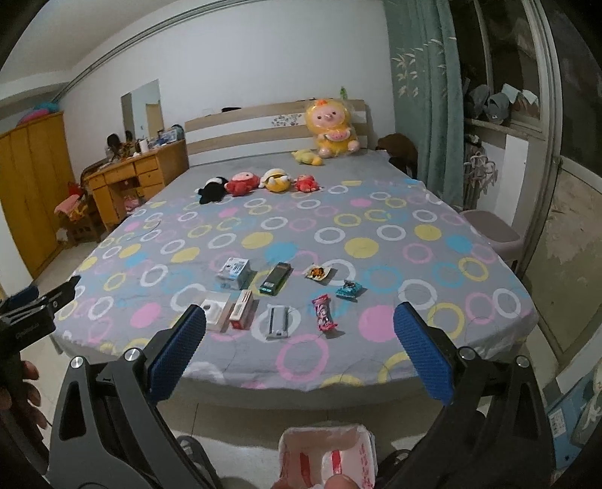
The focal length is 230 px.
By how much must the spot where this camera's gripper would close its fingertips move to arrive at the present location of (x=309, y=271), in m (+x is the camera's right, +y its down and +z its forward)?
(0.022, 0.045, 0.496)

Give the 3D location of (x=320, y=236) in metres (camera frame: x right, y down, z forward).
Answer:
(0.065, -0.017, 0.799)

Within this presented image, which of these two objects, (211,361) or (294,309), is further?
(294,309)

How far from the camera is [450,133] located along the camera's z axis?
3.345ft

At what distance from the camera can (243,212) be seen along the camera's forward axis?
103.5cm

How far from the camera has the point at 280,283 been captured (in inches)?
23.90

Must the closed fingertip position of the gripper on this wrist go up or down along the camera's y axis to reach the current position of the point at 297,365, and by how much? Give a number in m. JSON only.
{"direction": "down", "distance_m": 0.200}

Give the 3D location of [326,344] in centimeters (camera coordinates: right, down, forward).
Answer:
(5.1, 20.6, 43.3)

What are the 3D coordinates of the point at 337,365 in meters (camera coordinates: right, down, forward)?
(0.069, 0.236, 0.394)

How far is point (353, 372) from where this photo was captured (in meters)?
0.381

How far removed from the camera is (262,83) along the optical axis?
1831 millimetres

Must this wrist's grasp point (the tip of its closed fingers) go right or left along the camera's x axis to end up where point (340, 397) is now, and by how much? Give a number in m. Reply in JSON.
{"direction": "right", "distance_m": 0.078}

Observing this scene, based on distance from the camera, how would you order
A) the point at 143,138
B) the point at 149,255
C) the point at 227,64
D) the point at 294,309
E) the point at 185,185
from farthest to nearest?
the point at 143,138
the point at 227,64
the point at 185,185
the point at 149,255
the point at 294,309

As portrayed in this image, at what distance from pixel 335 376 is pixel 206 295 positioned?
394 millimetres

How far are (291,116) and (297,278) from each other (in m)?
1.819

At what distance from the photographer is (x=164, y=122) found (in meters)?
1.959

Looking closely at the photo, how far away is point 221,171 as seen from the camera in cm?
177.5

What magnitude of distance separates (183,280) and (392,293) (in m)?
0.598

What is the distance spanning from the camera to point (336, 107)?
1.674 m

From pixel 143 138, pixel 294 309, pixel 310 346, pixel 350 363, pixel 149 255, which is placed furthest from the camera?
pixel 143 138

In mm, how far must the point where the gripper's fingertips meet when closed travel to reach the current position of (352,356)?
346

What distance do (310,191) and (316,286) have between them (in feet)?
2.316

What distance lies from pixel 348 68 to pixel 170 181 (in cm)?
201.5

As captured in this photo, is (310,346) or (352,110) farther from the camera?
(352,110)

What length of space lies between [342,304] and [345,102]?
1.851 metres

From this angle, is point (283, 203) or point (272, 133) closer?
point (283, 203)

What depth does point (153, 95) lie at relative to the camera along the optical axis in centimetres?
178.3
